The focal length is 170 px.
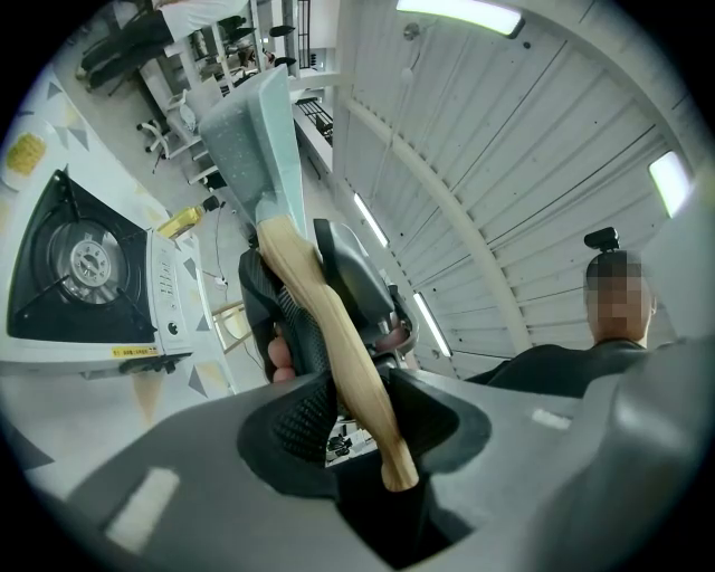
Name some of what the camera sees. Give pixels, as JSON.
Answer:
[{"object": "yellow label", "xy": [137, 352]}]

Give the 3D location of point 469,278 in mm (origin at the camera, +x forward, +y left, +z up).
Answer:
(1988, -1450, 131)

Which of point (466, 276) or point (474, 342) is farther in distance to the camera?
point (474, 342)

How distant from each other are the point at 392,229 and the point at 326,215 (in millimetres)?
2366

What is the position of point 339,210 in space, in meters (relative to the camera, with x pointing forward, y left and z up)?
(4.722, 0.585, 2.312)

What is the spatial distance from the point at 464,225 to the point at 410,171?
1.122 meters

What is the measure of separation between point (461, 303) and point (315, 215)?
168.89 inches

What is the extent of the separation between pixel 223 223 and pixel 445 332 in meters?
4.599

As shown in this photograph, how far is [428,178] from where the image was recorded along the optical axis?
1677 mm

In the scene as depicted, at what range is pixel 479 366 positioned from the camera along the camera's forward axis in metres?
2.398

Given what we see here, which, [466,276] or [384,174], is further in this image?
[384,174]

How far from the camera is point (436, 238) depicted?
224.7 cm

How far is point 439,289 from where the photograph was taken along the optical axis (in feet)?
8.810

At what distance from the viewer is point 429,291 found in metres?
2.976

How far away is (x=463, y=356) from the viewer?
2.773m

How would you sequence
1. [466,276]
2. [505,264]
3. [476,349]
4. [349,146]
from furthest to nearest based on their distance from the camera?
[349,146]
[476,349]
[466,276]
[505,264]

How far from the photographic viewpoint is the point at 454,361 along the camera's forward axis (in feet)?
10.197

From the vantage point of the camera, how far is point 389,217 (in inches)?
121.25
